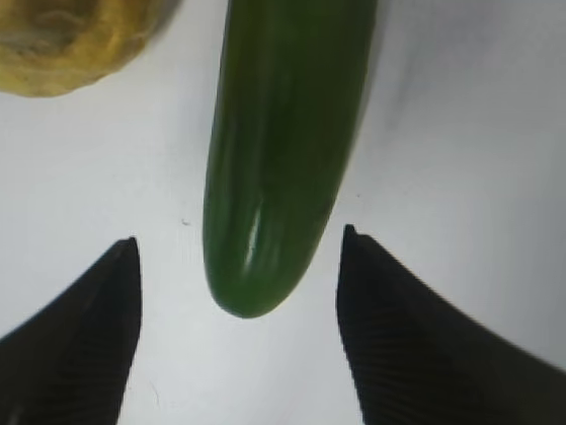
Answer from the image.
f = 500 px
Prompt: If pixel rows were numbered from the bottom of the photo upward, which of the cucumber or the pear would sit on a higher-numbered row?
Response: The pear

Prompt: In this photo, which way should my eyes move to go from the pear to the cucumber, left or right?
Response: Right

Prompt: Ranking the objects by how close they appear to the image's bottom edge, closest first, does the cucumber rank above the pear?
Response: Yes

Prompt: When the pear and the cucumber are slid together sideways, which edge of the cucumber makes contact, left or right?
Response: Left

